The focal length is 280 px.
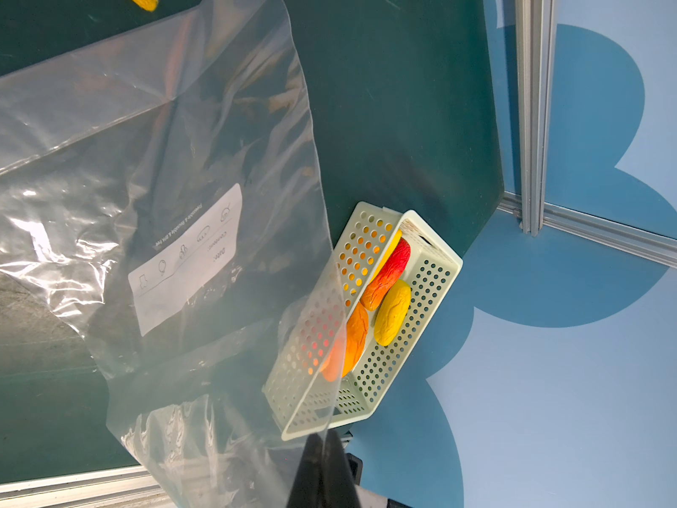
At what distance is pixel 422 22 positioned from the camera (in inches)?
13.49

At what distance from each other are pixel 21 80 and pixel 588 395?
0.835m

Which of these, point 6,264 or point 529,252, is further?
point 529,252

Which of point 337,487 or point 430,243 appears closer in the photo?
point 337,487

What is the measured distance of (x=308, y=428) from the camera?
236 millimetres

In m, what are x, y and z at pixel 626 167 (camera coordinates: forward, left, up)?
(0.491, -0.454, 0.127)

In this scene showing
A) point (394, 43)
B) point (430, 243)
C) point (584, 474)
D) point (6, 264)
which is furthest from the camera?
point (584, 474)

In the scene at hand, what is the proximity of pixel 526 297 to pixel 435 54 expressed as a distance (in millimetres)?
509

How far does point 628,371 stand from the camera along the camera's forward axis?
1.748 ft

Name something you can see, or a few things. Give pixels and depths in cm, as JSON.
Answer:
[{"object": "pale green basket", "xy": [441, 282], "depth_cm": 52.1}]

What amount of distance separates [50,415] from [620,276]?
89.1 centimetres

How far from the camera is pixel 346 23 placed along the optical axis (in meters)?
0.284

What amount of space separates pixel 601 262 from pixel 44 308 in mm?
854

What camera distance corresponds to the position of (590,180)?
0.546 m

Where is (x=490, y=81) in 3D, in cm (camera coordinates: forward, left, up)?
(47.7, -23.3, 24.9)

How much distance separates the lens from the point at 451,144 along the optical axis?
0.483 metres

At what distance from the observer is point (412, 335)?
0.527 metres

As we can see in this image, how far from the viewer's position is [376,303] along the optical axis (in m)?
0.451
